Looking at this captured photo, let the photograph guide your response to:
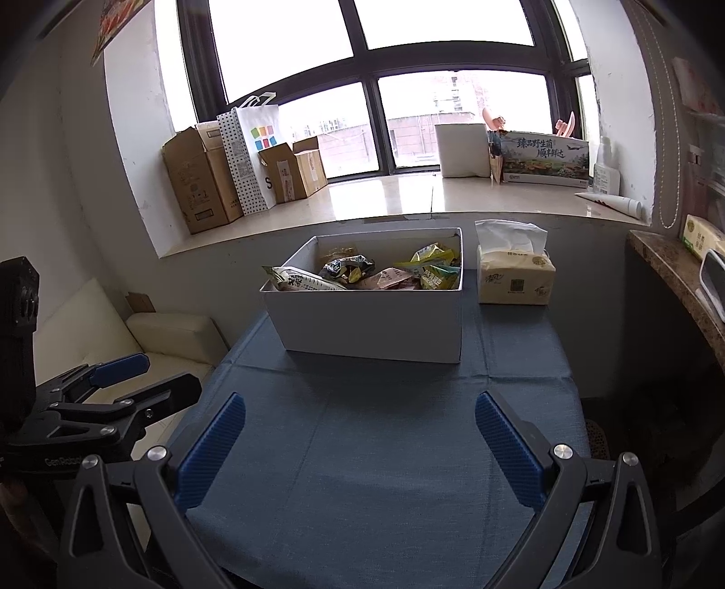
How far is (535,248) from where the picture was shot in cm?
39.3

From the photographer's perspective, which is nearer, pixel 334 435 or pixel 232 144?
pixel 334 435

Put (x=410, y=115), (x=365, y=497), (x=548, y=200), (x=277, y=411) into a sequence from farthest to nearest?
(x=410, y=115) > (x=548, y=200) > (x=277, y=411) > (x=365, y=497)

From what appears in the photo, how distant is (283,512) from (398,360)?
0.259 metres

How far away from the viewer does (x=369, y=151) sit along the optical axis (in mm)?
976

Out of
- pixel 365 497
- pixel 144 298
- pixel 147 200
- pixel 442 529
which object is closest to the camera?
pixel 442 529

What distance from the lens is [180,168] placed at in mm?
762

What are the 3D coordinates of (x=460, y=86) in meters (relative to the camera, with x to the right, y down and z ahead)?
(0.378, -0.837, 0.718)

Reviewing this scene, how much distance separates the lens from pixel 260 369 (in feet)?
1.448

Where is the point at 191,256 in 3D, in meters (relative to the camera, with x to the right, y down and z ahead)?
(-0.527, -0.181, 0.761)

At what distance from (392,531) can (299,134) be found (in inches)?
49.97

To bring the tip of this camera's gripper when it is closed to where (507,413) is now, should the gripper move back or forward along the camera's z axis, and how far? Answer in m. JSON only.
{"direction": "back", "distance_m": 0.042}

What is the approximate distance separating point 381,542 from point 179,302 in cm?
105.4

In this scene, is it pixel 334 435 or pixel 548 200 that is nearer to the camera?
pixel 334 435

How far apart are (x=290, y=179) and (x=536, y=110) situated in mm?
975

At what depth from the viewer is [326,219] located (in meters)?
0.615

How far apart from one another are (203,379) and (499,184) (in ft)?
3.746

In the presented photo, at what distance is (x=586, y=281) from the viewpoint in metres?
0.476

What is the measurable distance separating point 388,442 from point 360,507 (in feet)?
0.277

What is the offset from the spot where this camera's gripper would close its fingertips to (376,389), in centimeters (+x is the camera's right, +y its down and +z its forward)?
(2.4, 6.6, 23.6)

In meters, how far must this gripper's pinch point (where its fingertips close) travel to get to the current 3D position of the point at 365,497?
0.196

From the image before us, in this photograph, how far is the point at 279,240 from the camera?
64.4cm

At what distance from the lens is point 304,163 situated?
860 mm

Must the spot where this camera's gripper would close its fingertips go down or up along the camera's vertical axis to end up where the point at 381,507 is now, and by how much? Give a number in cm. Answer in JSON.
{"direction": "down", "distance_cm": 16.1}

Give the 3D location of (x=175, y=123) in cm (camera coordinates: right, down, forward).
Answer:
(-75.6, -78.7, 76.6)

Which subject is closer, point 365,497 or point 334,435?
point 365,497

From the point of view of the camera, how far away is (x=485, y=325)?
414mm
